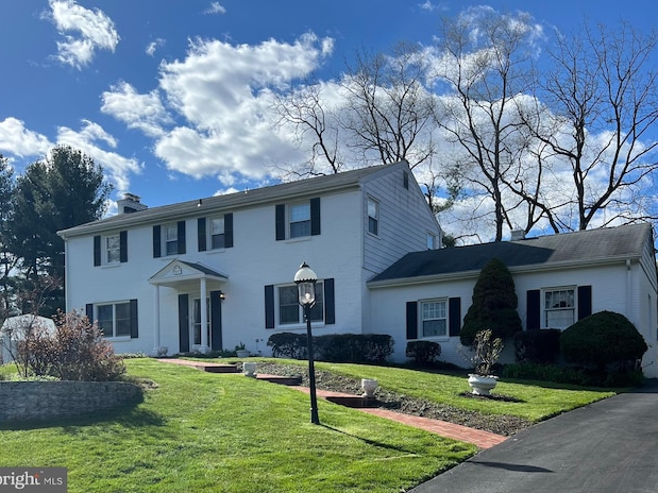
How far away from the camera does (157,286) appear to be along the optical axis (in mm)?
22235

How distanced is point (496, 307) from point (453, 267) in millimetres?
2409

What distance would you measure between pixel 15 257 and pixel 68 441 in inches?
1450

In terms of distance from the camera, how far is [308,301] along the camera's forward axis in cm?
987

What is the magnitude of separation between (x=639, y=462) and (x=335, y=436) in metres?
3.66

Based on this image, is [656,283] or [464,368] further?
[656,283]

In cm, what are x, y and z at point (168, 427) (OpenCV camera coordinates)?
(-212, 239, 822)

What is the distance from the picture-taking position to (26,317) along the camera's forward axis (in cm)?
1257

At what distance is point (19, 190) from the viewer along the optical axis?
3929 cm

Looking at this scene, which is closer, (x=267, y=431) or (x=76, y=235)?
(x=267, y=431)

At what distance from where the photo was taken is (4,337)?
1309 cm

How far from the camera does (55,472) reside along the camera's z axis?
20.9 feet

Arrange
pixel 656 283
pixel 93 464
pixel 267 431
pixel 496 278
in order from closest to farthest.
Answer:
pixel 93 464 < pixel 267 431 < pixel 496 278 < pixel 656 283

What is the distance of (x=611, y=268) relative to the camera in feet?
54.6

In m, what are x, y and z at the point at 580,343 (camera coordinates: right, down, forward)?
(6.09, 2.35, 15.09)

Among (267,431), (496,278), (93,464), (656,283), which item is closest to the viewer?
(93,464)

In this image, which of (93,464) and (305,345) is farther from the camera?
(305,345)

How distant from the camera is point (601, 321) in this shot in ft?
50.6

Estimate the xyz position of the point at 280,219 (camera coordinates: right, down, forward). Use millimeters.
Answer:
(-1650, -916, 21058)

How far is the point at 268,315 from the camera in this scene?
20823 mm

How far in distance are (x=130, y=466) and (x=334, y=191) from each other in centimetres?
1444

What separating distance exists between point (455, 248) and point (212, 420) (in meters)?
14.9

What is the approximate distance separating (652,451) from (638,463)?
79cm
